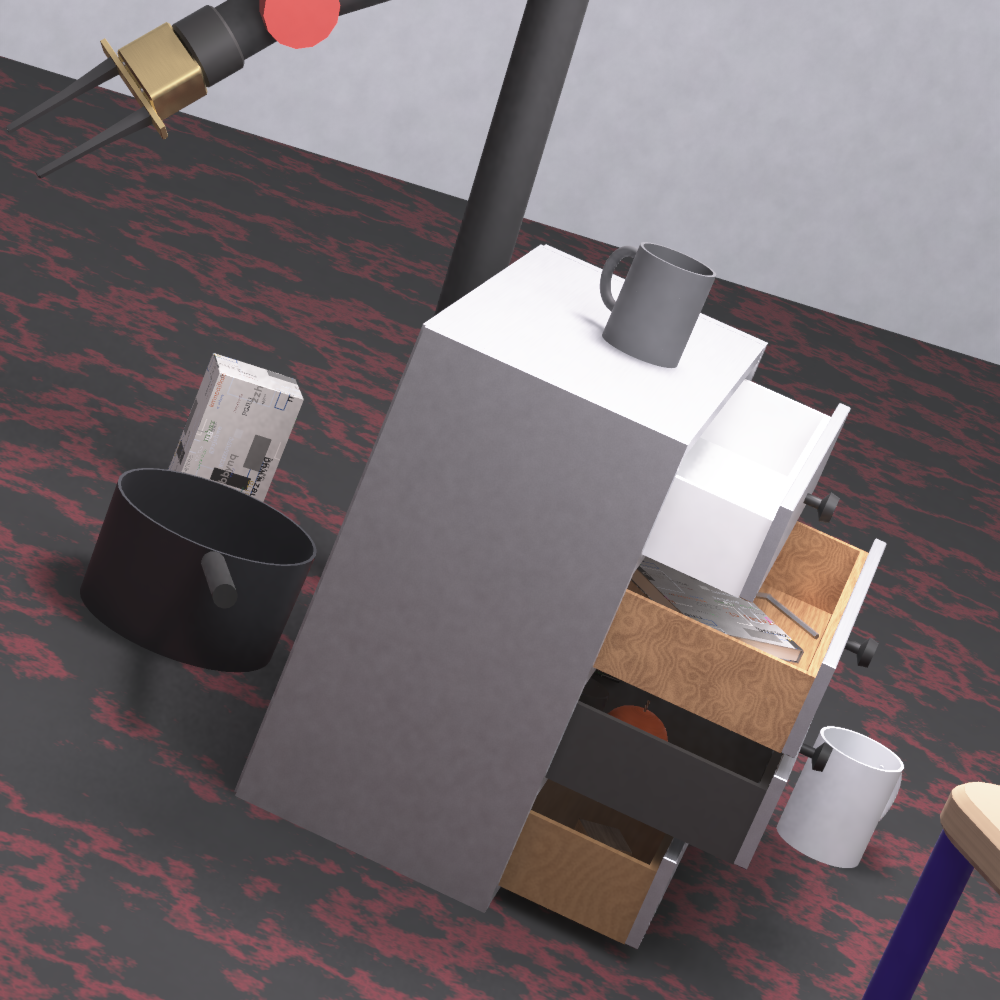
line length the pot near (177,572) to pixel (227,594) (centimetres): 18
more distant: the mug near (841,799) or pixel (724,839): mug near (841,799)
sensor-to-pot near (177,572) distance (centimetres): 292
